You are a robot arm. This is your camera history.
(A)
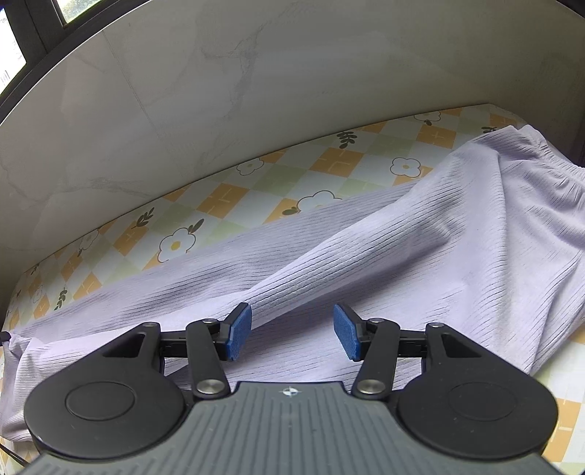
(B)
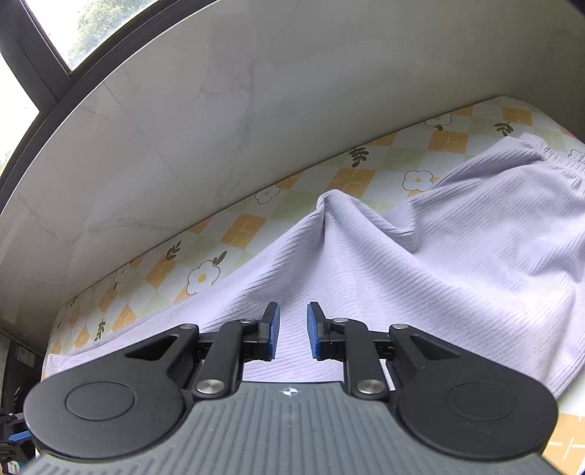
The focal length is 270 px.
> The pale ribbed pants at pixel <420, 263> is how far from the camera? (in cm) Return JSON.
{"result_cm": 20.3}
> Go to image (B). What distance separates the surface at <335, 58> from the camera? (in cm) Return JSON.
{"result_cm": 27.3}
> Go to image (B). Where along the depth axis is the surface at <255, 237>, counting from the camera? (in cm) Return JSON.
{"result_cm": 33.8}
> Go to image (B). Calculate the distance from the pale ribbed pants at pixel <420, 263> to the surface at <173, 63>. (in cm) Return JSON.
{"result_cm": 33.0}
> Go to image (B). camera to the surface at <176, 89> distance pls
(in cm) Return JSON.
{"result_cm": 27.1}
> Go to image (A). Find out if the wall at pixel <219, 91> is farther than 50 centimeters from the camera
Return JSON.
{"result": false}
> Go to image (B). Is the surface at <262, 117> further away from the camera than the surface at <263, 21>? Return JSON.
{"result": true}
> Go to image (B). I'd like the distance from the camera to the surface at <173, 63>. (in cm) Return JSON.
{"result_cm": 24.6}
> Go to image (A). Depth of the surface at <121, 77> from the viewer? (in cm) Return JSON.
{"result_cm": 24.1}
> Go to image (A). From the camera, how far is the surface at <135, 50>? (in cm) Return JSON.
{"result_cm": 22.2}
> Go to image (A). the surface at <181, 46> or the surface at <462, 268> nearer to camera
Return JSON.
{"result": "surface at <462, 268>"}
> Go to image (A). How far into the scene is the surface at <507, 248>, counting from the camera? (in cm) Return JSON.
{"result_cm": 16.9}
